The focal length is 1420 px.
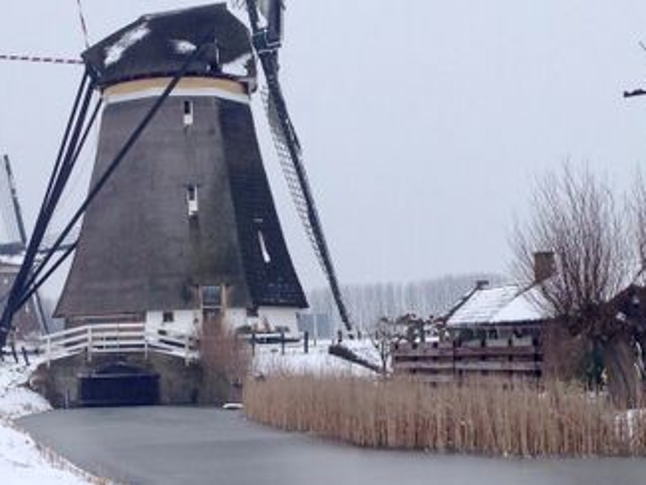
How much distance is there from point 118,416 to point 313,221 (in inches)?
344

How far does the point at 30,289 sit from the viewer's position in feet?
116

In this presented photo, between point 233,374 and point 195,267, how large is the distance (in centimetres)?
333

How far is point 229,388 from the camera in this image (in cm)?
3228

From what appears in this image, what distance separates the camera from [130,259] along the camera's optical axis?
3455 centimetres

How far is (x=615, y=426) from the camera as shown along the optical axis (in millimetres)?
17621

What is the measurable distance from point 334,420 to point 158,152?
48.7 ft

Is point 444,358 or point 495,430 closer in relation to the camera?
point 495,430

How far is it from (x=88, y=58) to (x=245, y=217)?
5939mm

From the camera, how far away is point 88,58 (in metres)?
36.1

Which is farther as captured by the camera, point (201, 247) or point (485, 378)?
point (201, 247)

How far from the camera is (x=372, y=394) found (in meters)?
20.2

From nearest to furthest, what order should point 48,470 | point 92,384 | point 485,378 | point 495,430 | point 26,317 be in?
point 48,470 → point 495,430 → point 485,378 → point 92,384 → point 26,317

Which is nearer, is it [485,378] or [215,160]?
[485,378]

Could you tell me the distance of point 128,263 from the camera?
3459cm

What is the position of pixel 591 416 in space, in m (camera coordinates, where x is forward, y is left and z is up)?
(17.58, -3.30, -2.13)

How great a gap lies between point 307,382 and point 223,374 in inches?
374

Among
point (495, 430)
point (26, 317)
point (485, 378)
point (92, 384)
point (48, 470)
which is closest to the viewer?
point (48, 470)

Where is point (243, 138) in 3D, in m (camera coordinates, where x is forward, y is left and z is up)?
(35.43, 1.99, 2.61)

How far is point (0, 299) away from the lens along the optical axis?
54659 mm

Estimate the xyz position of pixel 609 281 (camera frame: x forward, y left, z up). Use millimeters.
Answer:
(21644, -4349, -586)

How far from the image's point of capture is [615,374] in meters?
21.5

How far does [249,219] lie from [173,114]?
3182 millimetres
